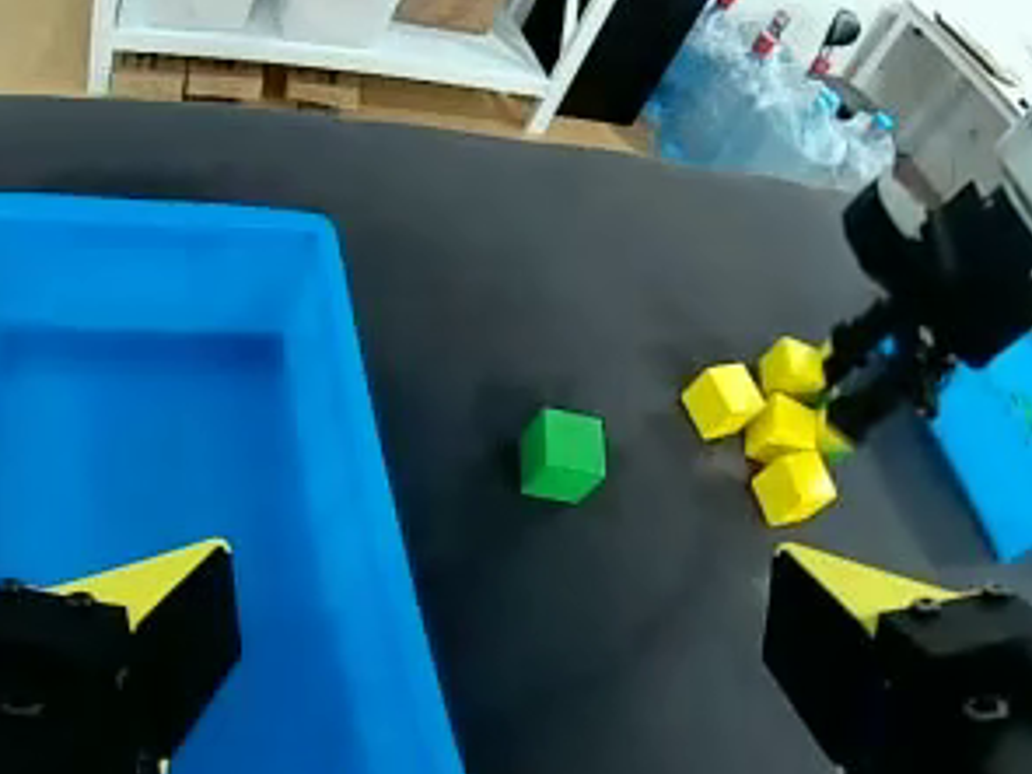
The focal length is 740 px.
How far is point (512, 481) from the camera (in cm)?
32.9
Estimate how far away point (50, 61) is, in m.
1.372
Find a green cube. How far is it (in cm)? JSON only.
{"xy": [561, 446], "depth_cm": 31.8}
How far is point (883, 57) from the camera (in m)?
2.562
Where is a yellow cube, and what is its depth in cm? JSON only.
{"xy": [718, 401], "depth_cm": 38.7}
